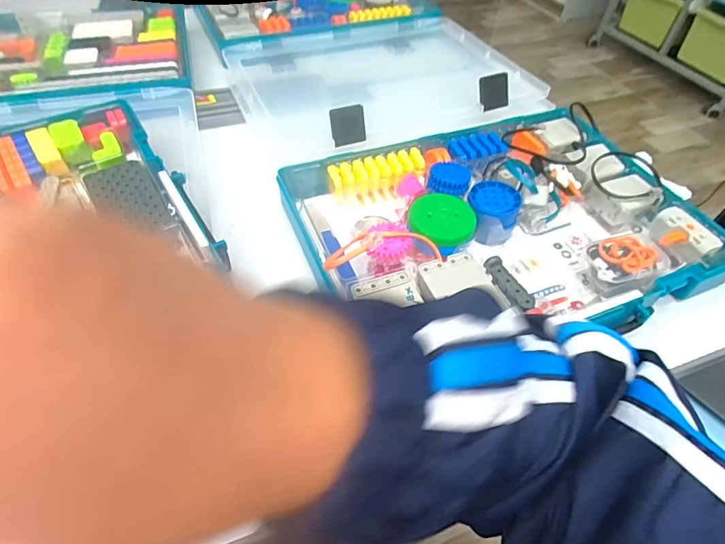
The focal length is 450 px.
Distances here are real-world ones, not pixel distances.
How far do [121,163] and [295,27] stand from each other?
369 mm

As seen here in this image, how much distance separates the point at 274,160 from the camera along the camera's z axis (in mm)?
498

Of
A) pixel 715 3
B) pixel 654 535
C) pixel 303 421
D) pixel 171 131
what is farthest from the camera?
pixel 715 3

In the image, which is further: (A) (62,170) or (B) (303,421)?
(A) (62,170)

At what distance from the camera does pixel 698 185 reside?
1581mm

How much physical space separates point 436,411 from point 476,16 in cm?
275.7

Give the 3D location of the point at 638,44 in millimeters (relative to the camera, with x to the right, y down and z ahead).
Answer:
(1252, -1031, 2026)

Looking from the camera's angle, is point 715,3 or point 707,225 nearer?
point 707,225

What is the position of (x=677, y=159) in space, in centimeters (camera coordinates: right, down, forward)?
(120.1, -42.9, 171.0)

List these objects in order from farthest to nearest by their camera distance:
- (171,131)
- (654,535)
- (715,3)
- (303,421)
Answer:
(715,3), (171,131), (654,535), (303,421)

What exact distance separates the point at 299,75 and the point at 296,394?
0.61 m

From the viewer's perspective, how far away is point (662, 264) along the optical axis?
0.39m

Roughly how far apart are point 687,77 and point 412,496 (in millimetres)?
2354

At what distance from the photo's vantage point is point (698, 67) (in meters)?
1.83

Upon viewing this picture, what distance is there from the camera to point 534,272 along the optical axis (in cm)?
41.7

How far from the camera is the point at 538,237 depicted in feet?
1.46

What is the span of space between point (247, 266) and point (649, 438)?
0.33 meters

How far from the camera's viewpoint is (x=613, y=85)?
1.88m

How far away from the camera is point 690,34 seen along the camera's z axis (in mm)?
1830

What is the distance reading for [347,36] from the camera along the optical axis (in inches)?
26.55

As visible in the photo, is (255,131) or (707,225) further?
(255,131)

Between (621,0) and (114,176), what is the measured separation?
2.47 metres

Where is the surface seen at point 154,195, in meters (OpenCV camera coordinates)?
(-0.185, -0.068, 0.397)
